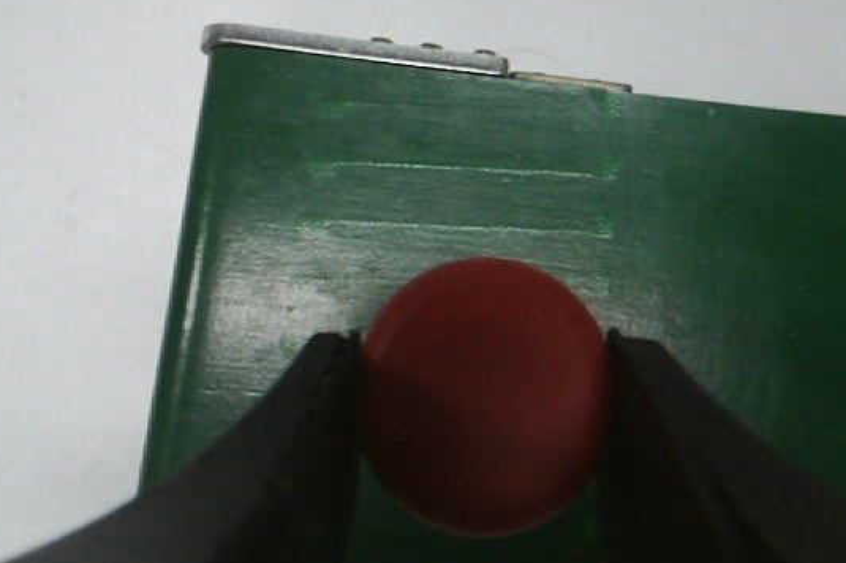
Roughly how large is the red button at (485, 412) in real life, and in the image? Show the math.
True size ≈ 4.0 cm
Edge pixels: (485, 258), (485, 533)
Size in pixels = 533 − 258 = 275 px
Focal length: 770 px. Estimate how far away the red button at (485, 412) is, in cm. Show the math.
Distance = focal length × true size / size in pixels = 770 × 4.0 / 275 = 11.2 cm
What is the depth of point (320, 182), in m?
0.199
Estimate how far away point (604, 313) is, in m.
0.197
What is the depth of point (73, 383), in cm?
25.5
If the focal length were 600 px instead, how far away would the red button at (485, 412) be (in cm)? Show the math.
Distance = focal length × true size / size in pixels = 600 × 4.0 / 275 = 8.7 cm
